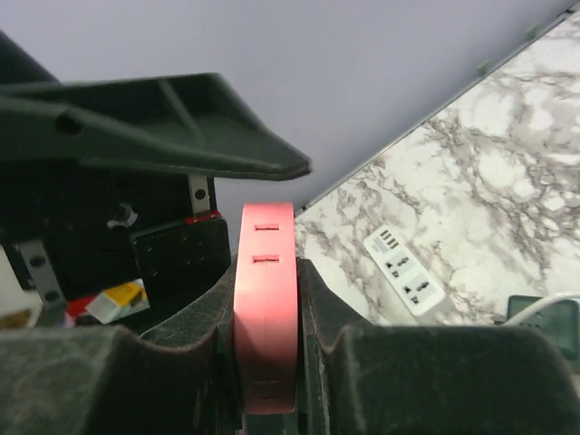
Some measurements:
Prompt: quick check: pixel column 488, row 369 or pixel column 174, row 281 closer to cam?
Response: pixel column 488, row 369

Prompt: Compute the depth of pixel column 111, row 164 in camera coordinates. I need it in centimetres. A rough figure will do.
Response: about 12 centimetres

Prompt: What's the 3D distance pixel column 294, row 207 to pixel column 111, row 164 in centimetres? A rough figure will do.
Response: about 68 centimetres

Prompt: Depth to pixel column 483, row 293, please. I need it in centimetres. A rough figure will do.
Response: about 43 centimetres

